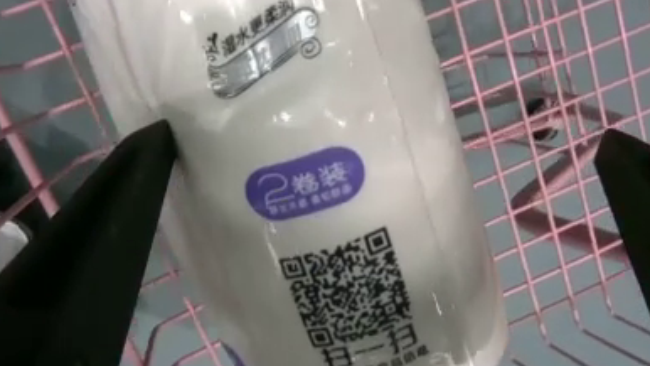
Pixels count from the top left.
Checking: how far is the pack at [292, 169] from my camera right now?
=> Maybe 0.120 m.
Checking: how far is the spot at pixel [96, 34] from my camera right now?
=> Maybe 0.127 m.
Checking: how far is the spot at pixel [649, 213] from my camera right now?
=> Maybe 0.105 m.
